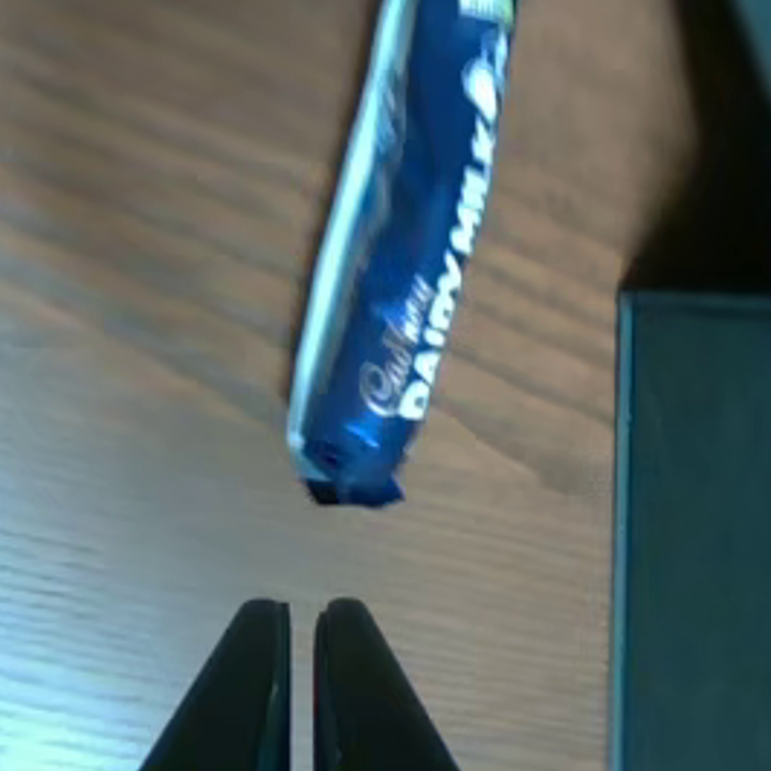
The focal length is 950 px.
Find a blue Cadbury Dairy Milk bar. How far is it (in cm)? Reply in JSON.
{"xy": [421, 137], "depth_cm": 22.5}
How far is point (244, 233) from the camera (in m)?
0.238
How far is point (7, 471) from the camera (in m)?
0.226
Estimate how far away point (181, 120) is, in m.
0.231
